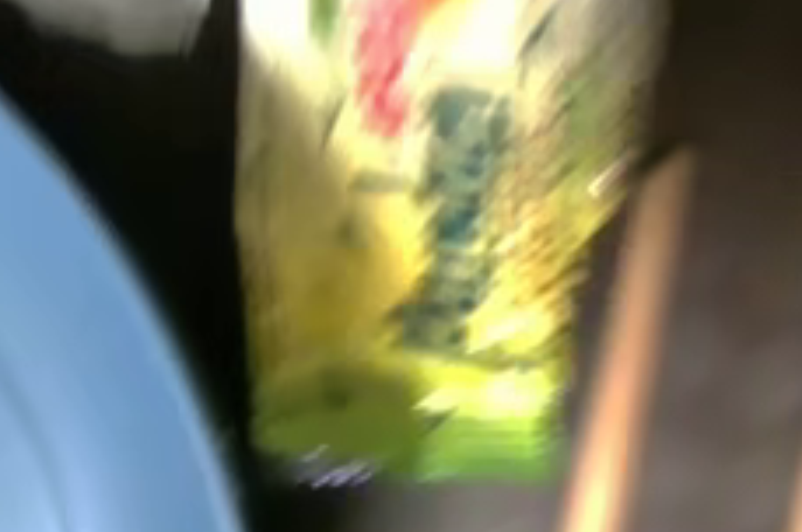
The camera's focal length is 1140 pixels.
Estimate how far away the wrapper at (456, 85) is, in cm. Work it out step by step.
Physical span ≈ 5.8 cm
Edge pixels: (239, 85), (649, 85)
Span in pixels = 649 - 239 = 410 px
Depth = focal length × physical span / span in pixels = 1140 × 5.8 / 410 = 16.1 cm
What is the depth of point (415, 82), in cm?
15.8
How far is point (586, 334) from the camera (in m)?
0.169
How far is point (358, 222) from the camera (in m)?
0.162
